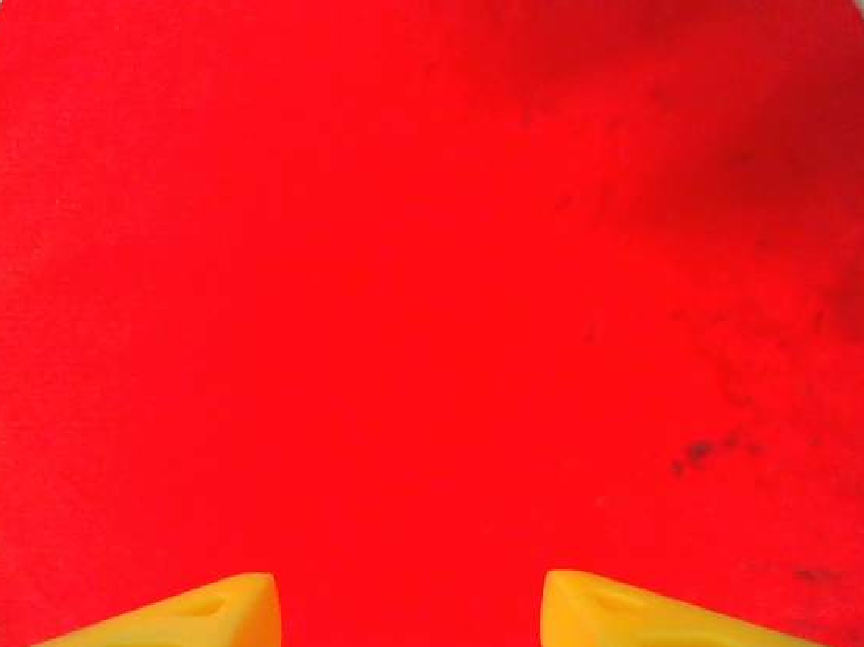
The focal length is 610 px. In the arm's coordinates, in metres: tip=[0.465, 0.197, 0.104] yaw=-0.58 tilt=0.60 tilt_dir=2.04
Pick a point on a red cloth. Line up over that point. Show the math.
Red cloth: at (406, 278)
Where the gripper would land: (573, 448)
Error right in the image ≈ -0.056 m
Error up in the image ≈ 0.046 m
Image right, in the arm's axes = (cos(yaw), sin(yaw)) = (cos(-0.58), sin(-0.58)) = (0.836, -0.548)
Image up, in the arm's axes = (-sin(yaw), cos(yaw)) = (0.548, 0.836)
Move = error right × image right + error up × image up = -0.056 × (0.836, -0.548) + 0.046 × (0.548, 0.836) = (-0.022, 0.069) m
Goal = tip + move = (0.465, 0.197) + (-0.022, 0.069) = (0.443, 0.266) m
Distance to move = √((-0.022)² + 0.069²) = 0.072 m
Lined up to begin with (within 0.02 m)? 0.072 ≥ 0.02, so no
